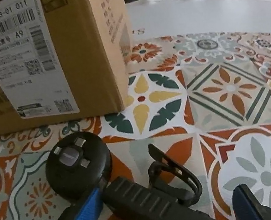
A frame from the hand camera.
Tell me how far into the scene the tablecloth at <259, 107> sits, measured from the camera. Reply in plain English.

The distance between the camera and the tablecloth at <259, 107> comes out to 0.154 m.

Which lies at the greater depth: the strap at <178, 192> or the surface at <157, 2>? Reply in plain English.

Depth comparison of the strap at <178, 192> and the surface at <157, 2>: the farther is the surface at <157, 2>.

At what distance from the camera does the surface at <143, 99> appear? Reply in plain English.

The photo places the surface at <143, 99> at a depth of 0.194 m.

